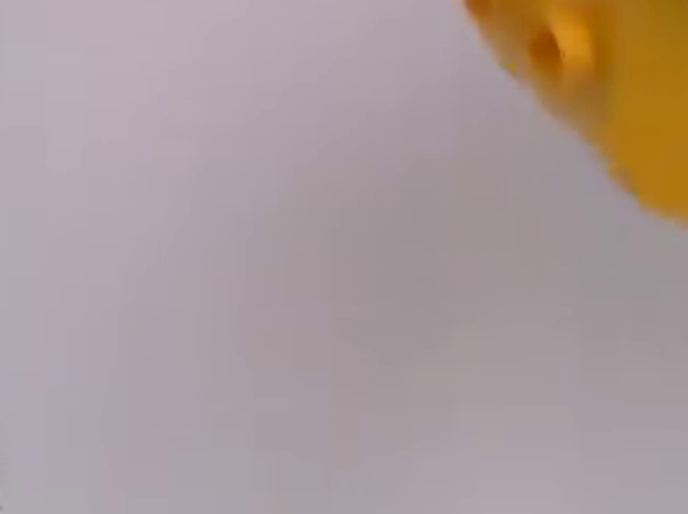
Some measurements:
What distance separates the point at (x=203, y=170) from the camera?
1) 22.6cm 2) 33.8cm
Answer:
2
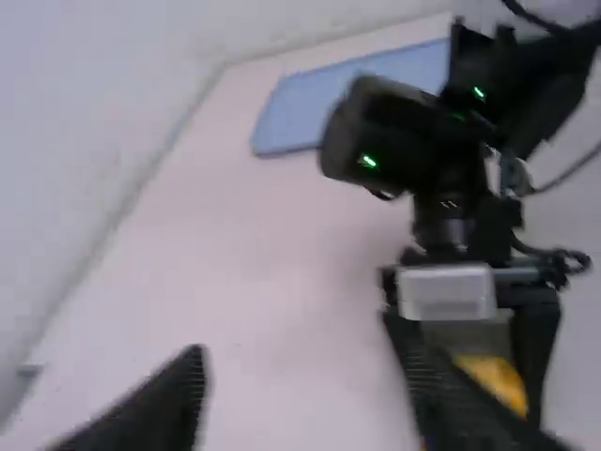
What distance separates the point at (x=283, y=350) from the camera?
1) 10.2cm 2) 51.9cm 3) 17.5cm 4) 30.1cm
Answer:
4
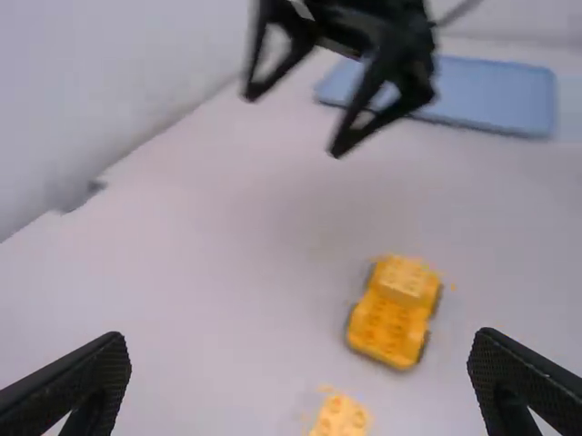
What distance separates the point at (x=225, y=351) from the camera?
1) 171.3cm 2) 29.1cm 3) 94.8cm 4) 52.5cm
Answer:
2
